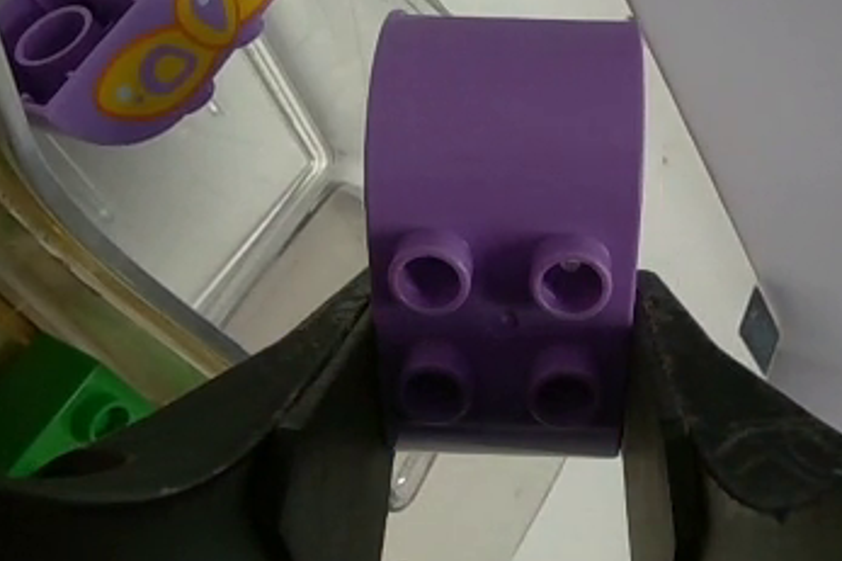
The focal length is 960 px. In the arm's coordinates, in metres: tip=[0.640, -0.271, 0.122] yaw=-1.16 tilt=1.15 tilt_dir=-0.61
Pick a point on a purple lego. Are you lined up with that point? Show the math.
Purple lego: pixel (505, 125)
Spot straight below the gripper: (117, 186)
Error right in the image ≈ -0.022 m, after correcting for the viewing angle (in raw pixels, the point is right of the landing spot)
Error up in the image ≈ 0.036 m
Image right, in the arm's axes = (cos(yaw), sin(yaw)) = (cos(-1.16), sin(-1.16)) = (0.399, -0.917)
Image up, in the arm's axes = (-sin(yaw), cos(yaw)) = (0.917, 0.399)
Move = error right · image right + error up · image up = -0.022 · (0.399, -0.917) + 0.036 · (0.917, 0.399) = (0.024, 0.035) m
Target = tip + move = (0.640, -0.271) + (0.024, 0.035) = (0.664, -0.236) m
Distance to move = √(0.024² + 0.035²) = 0.042 m
Lined up (within 0.02 m)? 0.042 ≥ 0.02, so no
